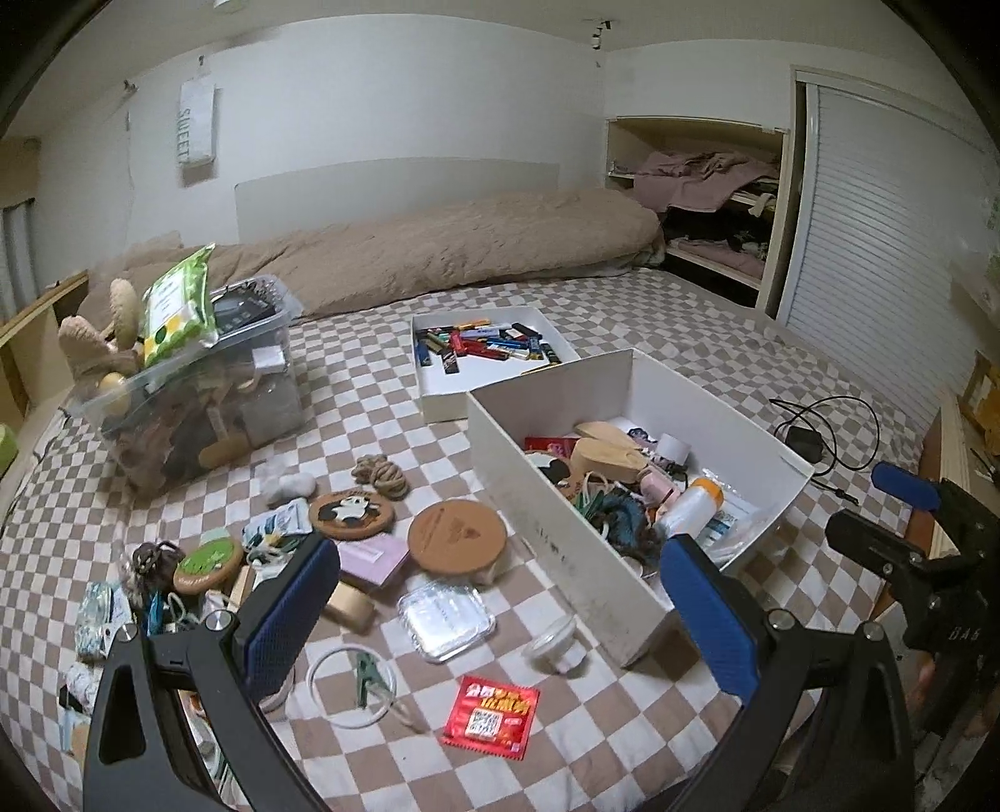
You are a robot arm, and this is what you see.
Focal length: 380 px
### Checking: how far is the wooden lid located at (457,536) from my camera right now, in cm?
About 36cm from the camera.

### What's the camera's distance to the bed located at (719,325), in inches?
It's about 34in away.

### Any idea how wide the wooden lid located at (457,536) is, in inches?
About 4in.

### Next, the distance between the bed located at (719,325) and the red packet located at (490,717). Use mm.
About 1000mm, straight-line.

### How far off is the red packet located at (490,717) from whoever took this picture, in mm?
Somewhere near 238mm.

